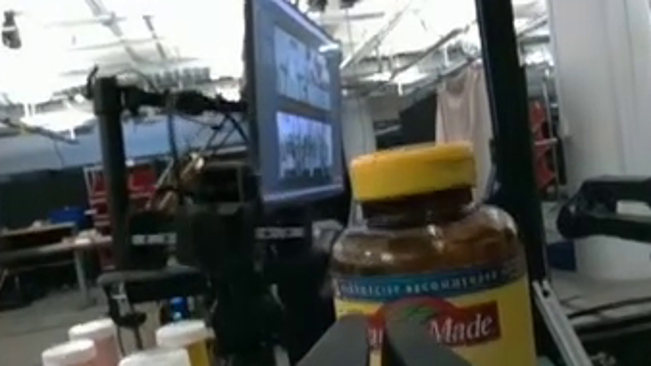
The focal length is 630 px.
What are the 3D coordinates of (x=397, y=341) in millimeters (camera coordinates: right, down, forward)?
(11, 24, 93)

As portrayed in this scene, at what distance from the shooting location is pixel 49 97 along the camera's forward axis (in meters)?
4.88

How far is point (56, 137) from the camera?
16.092ft

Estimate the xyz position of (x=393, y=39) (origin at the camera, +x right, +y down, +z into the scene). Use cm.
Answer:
(51.0, -106.4, 477.8)

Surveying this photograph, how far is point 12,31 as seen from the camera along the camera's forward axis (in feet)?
15.54

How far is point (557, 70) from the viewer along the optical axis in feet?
13.10

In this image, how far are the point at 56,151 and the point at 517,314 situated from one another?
5.14 m

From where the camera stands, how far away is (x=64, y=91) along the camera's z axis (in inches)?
193.10

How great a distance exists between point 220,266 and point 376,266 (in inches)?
20.04

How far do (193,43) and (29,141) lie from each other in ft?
4.85

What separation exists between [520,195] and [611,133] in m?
3.42

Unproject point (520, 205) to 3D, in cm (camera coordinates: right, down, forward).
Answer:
(24.1, 2.9, 77.3)

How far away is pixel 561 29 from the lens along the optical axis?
12.892 ft

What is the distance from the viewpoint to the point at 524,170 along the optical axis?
2.529 ft

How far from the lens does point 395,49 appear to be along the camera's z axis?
4784 mm

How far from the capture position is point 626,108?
3.73 m

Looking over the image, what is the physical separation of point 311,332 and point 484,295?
21.91 inches
